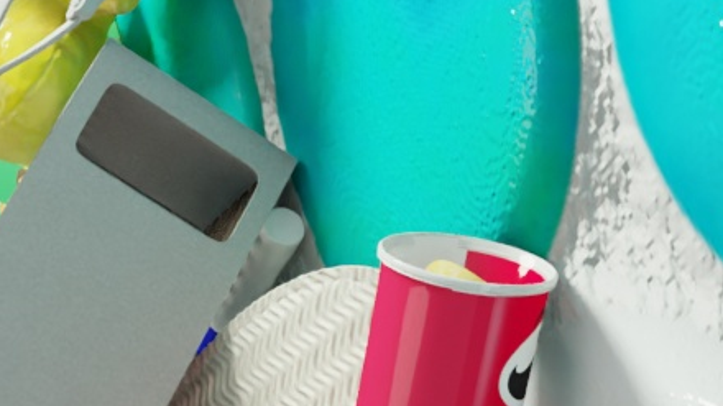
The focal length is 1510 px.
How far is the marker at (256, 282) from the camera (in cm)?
84.3
